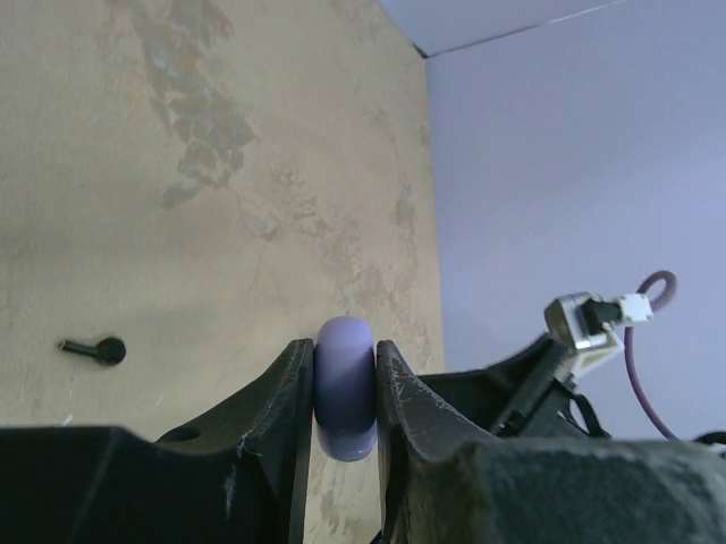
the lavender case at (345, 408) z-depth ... 0.132 meters
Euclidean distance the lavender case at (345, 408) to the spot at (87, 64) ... 0.251 meters
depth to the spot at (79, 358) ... 0.235 meters
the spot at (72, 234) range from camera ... 0.235 meters
